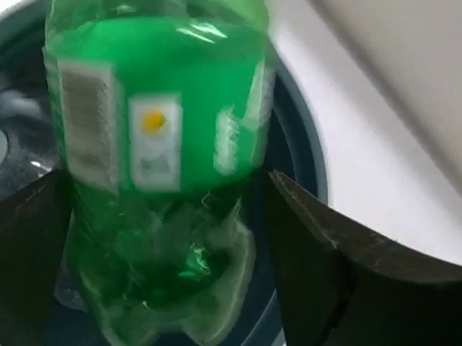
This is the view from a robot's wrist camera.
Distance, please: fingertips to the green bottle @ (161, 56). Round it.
Around 5 centimetres.
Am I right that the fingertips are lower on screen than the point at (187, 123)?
Yes.
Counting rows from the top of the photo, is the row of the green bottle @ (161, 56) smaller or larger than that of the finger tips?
Smaller.
